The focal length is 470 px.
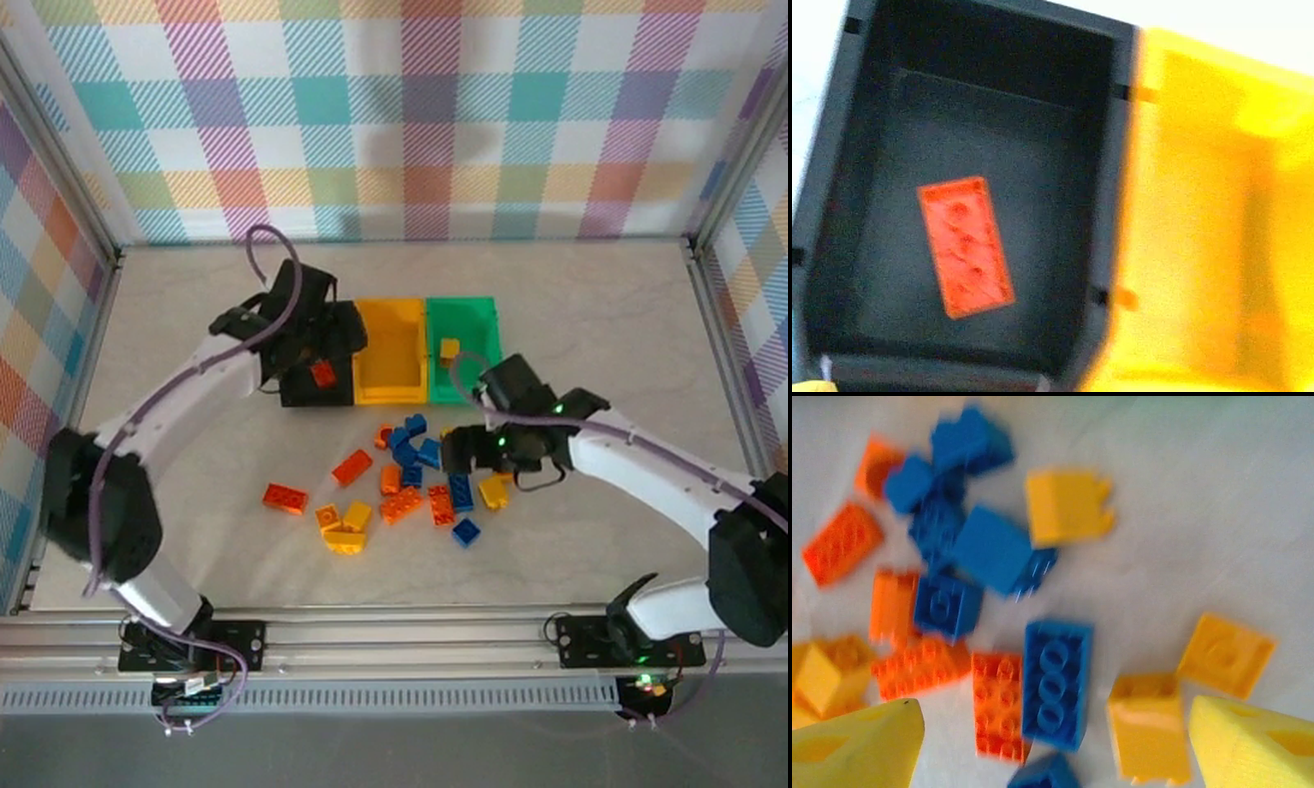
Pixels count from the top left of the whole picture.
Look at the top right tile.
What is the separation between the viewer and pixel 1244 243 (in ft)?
0.945

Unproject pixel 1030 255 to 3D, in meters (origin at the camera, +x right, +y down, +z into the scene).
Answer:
(-0.012, 0.033, 0.258)

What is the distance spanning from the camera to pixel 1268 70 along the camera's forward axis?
0.756 feet

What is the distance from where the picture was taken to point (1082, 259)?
7.90 inches

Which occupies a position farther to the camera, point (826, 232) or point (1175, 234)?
point (1175, 234)

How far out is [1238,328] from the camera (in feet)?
0.902

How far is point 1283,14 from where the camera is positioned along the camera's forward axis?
34.3cm

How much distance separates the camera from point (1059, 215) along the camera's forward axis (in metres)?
0.264

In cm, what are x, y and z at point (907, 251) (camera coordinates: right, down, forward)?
(-7.5, 2.8, 24.4)

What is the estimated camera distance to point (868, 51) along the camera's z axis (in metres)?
0.203

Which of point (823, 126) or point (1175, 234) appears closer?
point (823, 126)

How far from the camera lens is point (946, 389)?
0.684ft

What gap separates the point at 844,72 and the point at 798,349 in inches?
4.21

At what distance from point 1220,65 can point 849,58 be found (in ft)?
0.537

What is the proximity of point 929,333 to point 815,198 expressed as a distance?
0.098m

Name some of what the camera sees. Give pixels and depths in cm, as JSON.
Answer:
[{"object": "yellow bin", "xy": [1177, 237], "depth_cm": 27.9}, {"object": "black bin", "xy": [838, 177], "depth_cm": 18.7}]

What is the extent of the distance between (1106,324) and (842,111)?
0.130 m

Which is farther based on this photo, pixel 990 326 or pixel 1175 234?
pixel 1175 234
